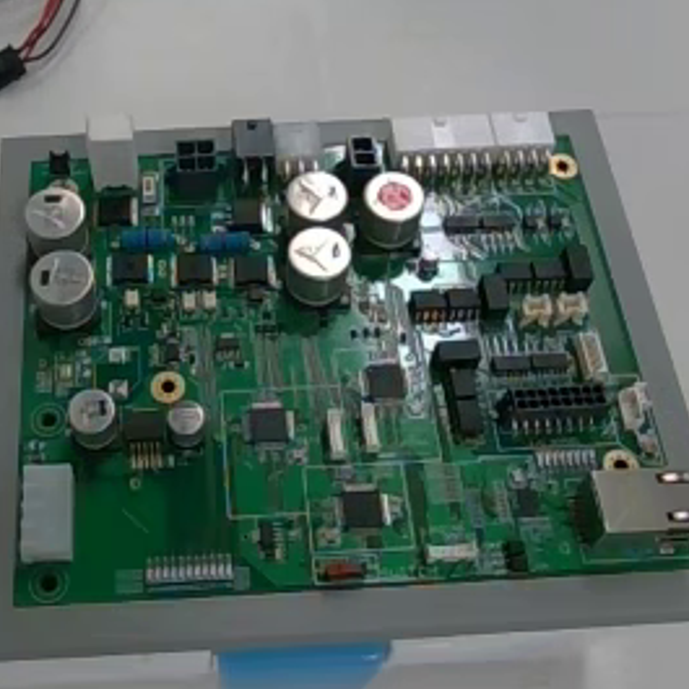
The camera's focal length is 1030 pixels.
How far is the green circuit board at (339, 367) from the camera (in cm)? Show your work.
Real size ≈ 16.8 cm
Opposite edges: (21, 385), (633, 352)
Apparent size = sqrt((633 - 21)^2 + (385 - 352)^2) = 613 px
Depth = focal length * real size / apparent size = 1030 * 16.8 / 613 = 28.2 cm
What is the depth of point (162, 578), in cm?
25.4
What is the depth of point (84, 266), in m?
0.28
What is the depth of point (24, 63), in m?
0.53
